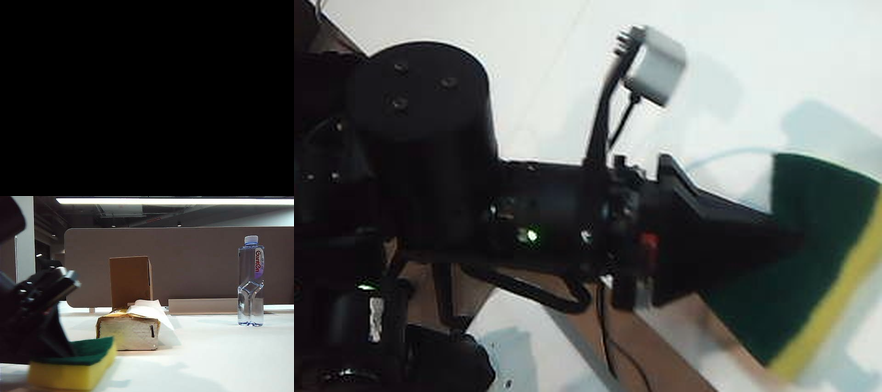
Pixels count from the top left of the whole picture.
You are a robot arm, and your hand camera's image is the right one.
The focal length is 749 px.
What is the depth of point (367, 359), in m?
0.454
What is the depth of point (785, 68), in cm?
44.2
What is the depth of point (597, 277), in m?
0.359
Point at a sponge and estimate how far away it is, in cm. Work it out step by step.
Pixel: (816, 250)
Edges: (751, 356), (852, 170)
Span in the image = √((852 − 751)² + (356 − 170)²) = 212 px
True span ≈ 10.7 cm
Depth = focal length × true span ÷ span in the image = 749 × 10.7 ÷ 212 = 37.8 cm
